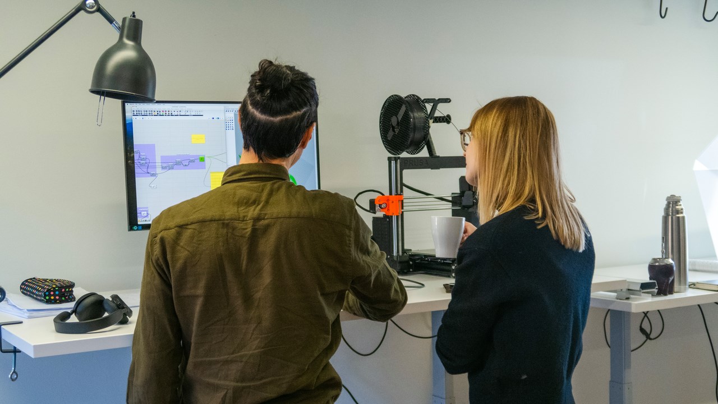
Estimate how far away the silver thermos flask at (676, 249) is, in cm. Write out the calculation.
Endpoints: (671, 194), (678, 292)
Real size ≈ 34.9 cm
Apparent size = √((678 - 671)² + (292 - 194)²) = 98 px
Focal length ≈ 640 px
Depth = focal length × real size / apparent size = 640 × 34.9 / 98 = 227.9 cm
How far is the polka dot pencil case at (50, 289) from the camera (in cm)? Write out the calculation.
Endpoints: (19, 289), (73, 292)
Real size ≈ 14.0 cm
Apparent size = √((73 - 19)² + (292 - 289)²) = 54 px
Depth = focal length × real size / apparent size = 640 × 14.0 / 54 = 165.9 cm
